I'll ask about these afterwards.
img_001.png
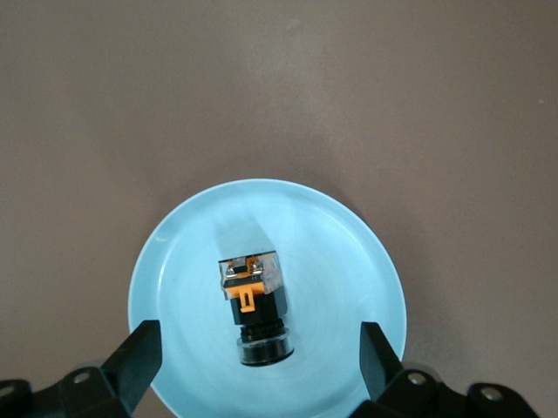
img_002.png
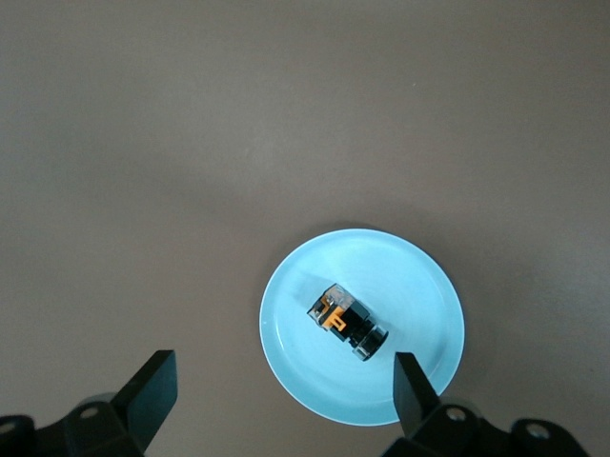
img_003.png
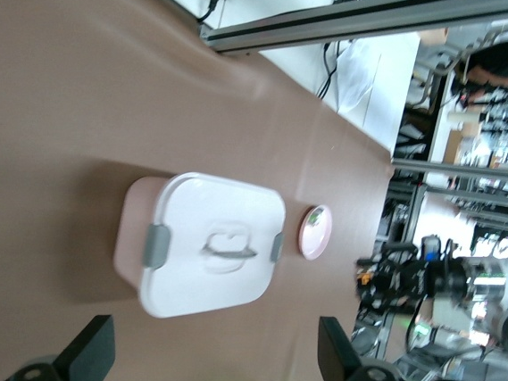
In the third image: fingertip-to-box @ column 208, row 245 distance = 42.6 cm
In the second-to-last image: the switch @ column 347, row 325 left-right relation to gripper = right
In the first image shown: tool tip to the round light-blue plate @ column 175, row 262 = 10.4 cm
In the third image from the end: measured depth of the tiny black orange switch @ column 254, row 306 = 20.1 cm
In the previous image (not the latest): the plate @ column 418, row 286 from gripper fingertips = 20.4 cm
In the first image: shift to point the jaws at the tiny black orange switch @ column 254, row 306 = 0.6 cm to the left / 0.3 cm up
